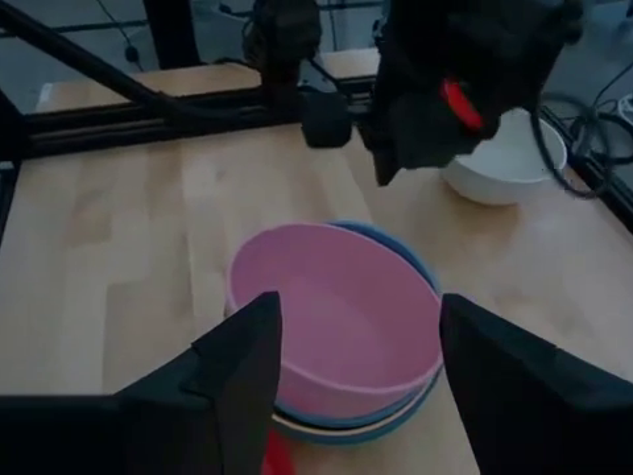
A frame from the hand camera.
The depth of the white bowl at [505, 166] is 0.566 m.
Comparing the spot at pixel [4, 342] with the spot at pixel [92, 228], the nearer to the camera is the spot at pixel [4, 342].
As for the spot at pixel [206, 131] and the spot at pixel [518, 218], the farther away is the spot at pixel [206, 131].
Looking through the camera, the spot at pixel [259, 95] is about 0.638 m away.
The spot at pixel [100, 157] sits 0.577 m from the camera.
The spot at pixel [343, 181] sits 0.559 m from the camera.
